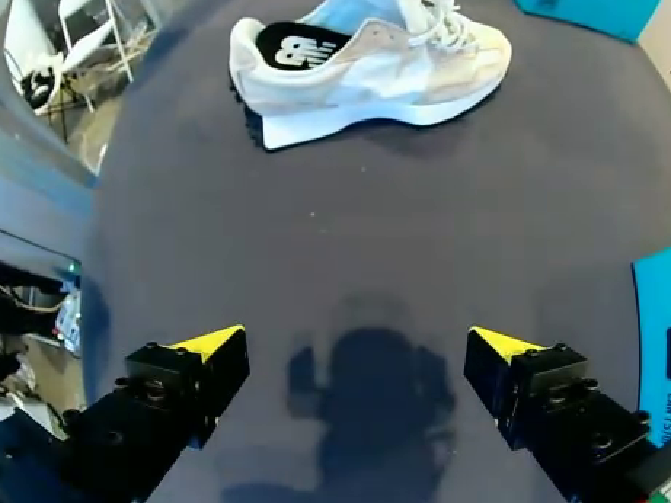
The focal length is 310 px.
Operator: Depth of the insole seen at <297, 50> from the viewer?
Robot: Approximately 22.5 centimetres.
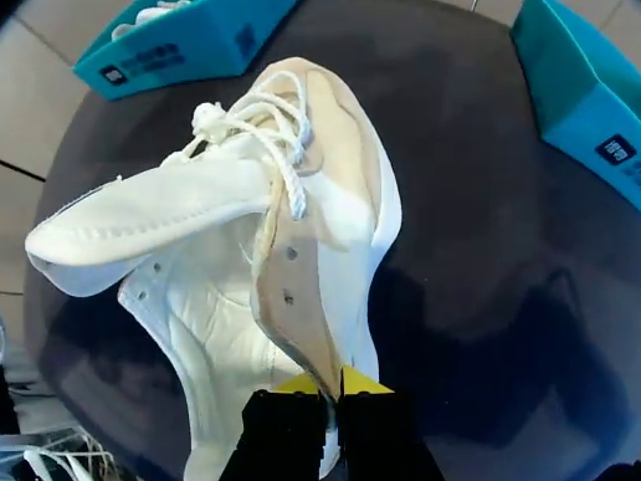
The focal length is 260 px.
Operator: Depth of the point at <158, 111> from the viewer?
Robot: Approximately 32.2 centimetres.
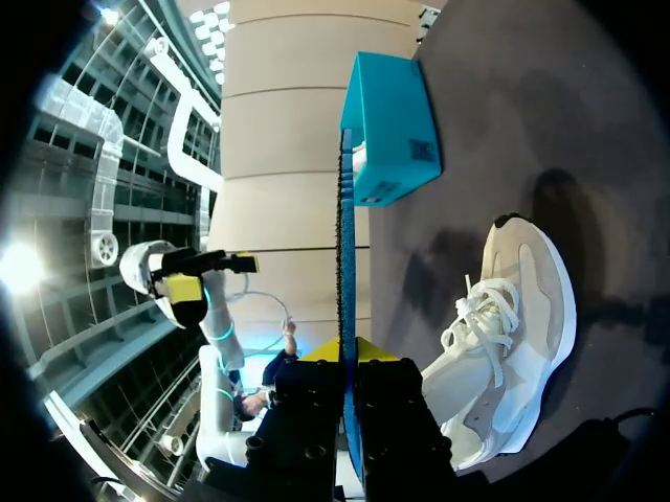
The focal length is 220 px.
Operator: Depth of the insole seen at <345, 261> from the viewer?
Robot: Approximately 8.2 centimetres.
